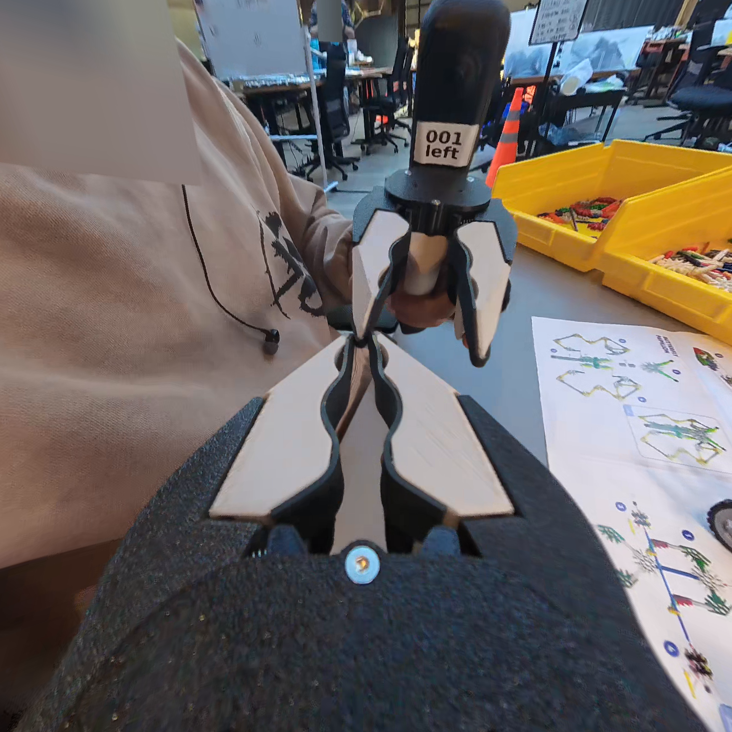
the spot at pixel [416, 349] → the spot at pixel [334, 443] length (cm):
29.1
lens-to-spot at pixel [82, 454] distance (cm):
15.0
the spot at pixel [511, 406] depth estimate (cm):
29.2
extra camera distance the spot at pixel [506, 135] compared to the spot at pixel [334, 443] (cm):
203.3
distance camera to the spot at pixel [382, 120] (cm):
410.8
dist the spot at pixel [382, 120] to the spot at pixel [630, 216] (cm):
486.1
the spot at pixel [416, 349] distance to camera (cm):
35.9
Euclidean distance the spot at pixel [511, 406] to the spot at pixel [506, 135] (cm):
257.6
